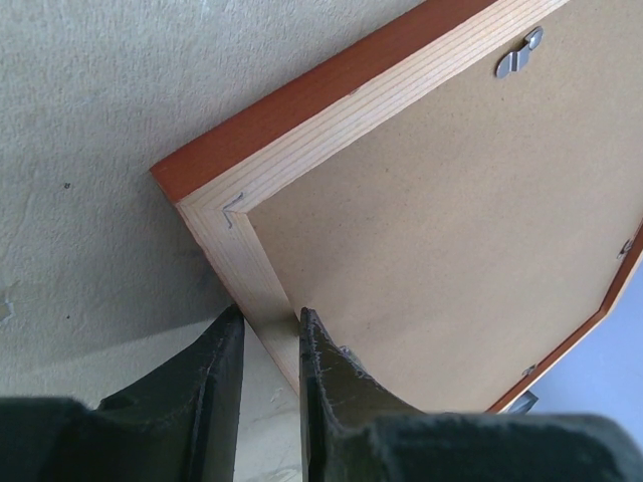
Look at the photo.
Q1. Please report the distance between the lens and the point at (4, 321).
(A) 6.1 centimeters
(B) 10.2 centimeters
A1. (B) 10.2 centimeters

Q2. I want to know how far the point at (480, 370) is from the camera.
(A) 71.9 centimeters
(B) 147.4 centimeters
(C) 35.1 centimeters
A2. (C) 35.1 centimeters

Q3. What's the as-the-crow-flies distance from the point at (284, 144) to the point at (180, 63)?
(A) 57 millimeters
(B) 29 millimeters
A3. (B) 29 millimeters

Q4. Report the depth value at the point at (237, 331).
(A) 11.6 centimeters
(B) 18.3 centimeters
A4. (A) 11.6 centimeters

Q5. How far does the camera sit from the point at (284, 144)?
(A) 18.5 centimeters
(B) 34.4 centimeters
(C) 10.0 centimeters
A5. (C) 10.0 centimeters

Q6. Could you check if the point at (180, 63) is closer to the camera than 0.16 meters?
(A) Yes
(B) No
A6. (A) Yes

